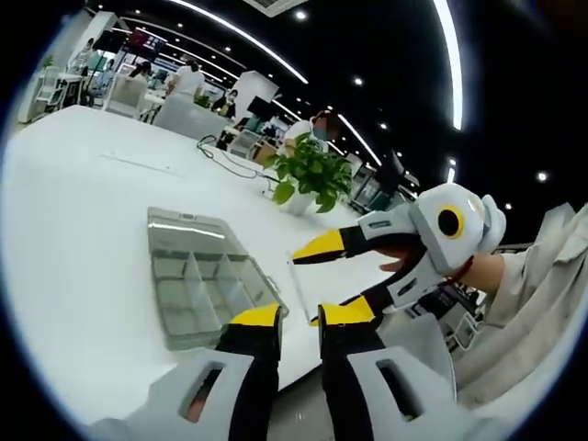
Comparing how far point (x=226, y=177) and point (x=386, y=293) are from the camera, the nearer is point (x=386, y=293).
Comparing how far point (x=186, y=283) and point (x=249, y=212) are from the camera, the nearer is point (x=186, y=283).
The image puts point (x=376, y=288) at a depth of 144 mm.
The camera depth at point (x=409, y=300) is 138 mm.
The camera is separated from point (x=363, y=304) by 136 mm.
